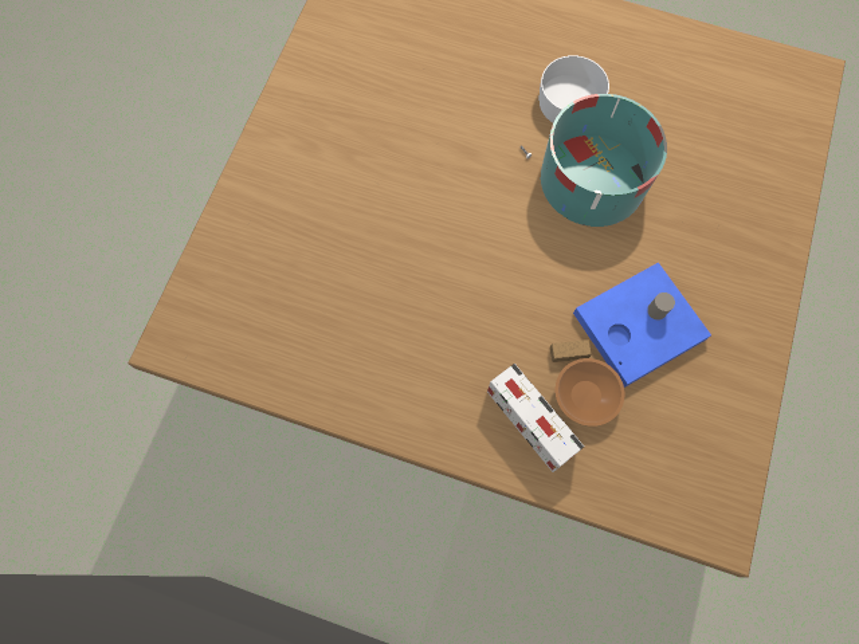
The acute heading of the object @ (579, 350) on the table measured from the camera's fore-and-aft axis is 82°.
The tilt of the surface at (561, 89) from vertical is 90°.
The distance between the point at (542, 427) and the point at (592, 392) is 11.3cm.
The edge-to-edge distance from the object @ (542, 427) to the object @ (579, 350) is 5.7cm.
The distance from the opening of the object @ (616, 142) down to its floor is 9.7cm.
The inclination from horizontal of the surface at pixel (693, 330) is 0°.
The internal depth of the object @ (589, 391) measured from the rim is 2.3cm.
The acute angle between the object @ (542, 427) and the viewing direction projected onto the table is 39°.
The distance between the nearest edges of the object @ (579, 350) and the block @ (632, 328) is 1.0cm.
